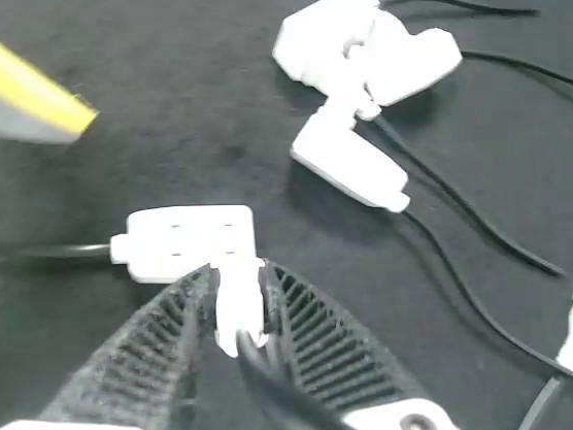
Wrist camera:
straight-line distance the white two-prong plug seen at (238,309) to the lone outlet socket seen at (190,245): 75mm
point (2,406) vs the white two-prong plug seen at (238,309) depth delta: 54mm
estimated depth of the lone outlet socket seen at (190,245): 187mm
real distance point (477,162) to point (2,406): 249mm
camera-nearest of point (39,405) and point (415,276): point (39,405)
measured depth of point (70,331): 186mm
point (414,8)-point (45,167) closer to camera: point (45,167)
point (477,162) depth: 260mm
